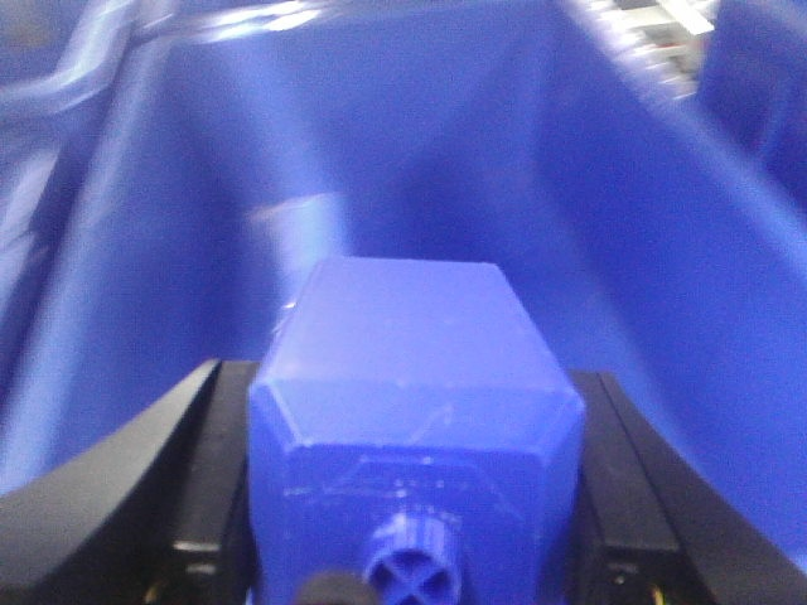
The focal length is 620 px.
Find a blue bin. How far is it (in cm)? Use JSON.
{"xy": [452, 131], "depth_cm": 57.3}
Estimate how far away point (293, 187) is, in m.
0.591
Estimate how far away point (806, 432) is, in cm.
28.9
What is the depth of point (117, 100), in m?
0.442
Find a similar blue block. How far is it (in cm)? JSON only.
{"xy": [416, 412], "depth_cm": 7.7}
